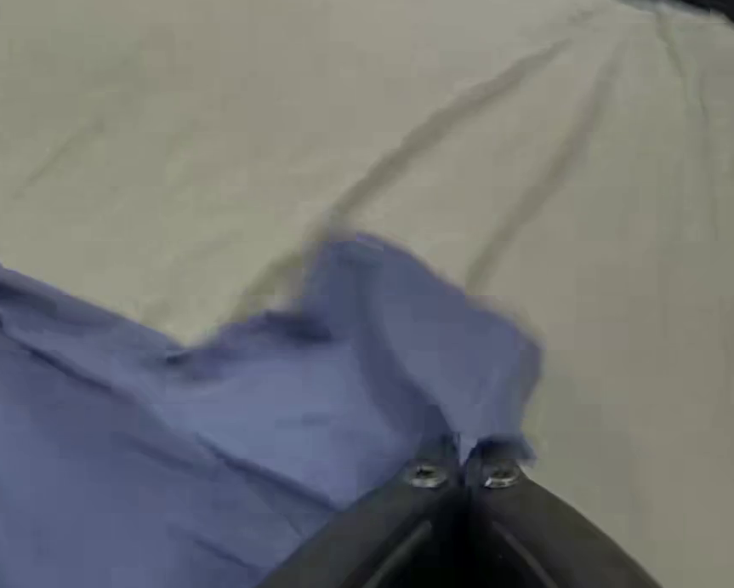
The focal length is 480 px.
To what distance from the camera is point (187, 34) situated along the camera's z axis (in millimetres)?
481

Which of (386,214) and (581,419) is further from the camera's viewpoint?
(386,214)

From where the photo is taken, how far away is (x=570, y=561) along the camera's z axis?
0.224 ft

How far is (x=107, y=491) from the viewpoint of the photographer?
178 millimetres

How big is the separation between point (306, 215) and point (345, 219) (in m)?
0.025

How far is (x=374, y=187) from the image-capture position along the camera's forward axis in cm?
30.7

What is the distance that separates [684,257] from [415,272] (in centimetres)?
17.6

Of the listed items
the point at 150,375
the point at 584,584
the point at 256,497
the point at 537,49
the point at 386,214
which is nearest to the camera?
the point at 584,584

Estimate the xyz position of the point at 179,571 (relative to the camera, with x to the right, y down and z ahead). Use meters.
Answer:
(-0.075, 0.105, 0.159)

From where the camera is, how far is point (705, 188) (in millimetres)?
294

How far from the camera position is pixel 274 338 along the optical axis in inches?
8.66

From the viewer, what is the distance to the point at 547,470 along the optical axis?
197 mm

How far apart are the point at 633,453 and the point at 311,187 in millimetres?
244

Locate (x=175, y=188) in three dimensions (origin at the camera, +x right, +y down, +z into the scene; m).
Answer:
(-0.135, -0.069, 0.318)

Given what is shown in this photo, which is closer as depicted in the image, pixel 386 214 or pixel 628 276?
pixel 628 276

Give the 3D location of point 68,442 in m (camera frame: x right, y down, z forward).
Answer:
(-0.137, 0.069, 0.190)

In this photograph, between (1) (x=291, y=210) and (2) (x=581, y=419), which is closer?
(2) (x=581, y=419)

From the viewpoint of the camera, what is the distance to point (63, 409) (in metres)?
0.201

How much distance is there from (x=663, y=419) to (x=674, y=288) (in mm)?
88

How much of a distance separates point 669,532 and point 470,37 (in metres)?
0.467

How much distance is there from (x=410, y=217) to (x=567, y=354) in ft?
0.407

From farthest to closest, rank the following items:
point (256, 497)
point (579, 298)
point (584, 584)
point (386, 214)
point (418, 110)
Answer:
point (418, 110) → point (386, 214) → point (579, 298) → point (256, 497) → point (584, 584)

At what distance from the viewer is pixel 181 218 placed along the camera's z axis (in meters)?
0.300
